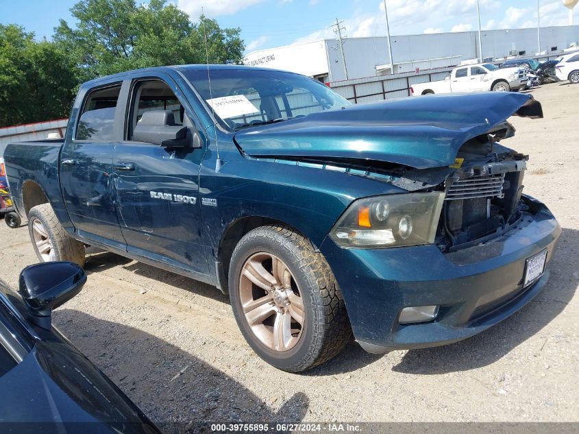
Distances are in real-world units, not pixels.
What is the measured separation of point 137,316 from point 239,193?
1.79m

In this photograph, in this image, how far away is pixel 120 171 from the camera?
359 cm

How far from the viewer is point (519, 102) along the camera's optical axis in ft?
8.62

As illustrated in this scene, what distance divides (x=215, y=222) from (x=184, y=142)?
58cm

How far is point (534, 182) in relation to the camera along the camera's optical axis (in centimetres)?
614

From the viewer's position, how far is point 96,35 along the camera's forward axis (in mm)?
44938

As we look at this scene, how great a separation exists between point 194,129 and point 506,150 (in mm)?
2112

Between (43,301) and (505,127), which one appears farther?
(505,127)

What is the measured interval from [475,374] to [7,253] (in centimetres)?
661

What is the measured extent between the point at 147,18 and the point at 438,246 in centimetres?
4183

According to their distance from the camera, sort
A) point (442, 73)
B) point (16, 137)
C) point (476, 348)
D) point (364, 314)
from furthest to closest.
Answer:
point (442, 73)
point (16, 137)
point (476, 348)
point (364, 314)

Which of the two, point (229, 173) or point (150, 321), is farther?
point (150, 321)

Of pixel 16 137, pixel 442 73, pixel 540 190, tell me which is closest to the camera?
pixel 540 190

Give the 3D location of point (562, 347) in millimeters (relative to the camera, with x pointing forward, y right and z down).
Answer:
(2602, 1569, 747)

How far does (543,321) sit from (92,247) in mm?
5072

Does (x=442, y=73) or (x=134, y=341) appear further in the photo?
(x=442, y=73)

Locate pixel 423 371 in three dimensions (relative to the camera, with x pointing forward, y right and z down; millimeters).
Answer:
(2596, 765, 883)

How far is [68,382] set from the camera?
1.41m

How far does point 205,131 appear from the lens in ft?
9.91

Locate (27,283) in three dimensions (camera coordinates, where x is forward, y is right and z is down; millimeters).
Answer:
(1803, -1041, 264)

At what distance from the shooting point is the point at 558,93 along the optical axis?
20.2 m

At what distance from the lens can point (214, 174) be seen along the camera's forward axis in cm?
286

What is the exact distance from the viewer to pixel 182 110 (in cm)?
348
